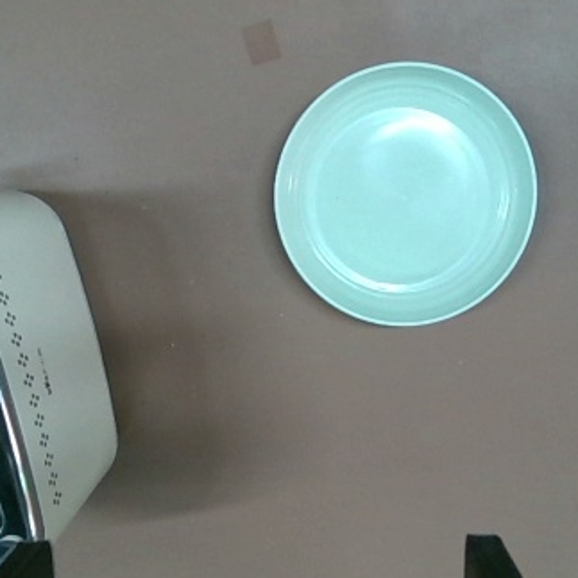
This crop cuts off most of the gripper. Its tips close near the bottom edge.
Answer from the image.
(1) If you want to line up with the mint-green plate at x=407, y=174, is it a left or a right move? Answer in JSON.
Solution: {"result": "right"}
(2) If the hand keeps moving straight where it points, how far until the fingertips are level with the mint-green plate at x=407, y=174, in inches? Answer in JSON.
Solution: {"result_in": 15.3}
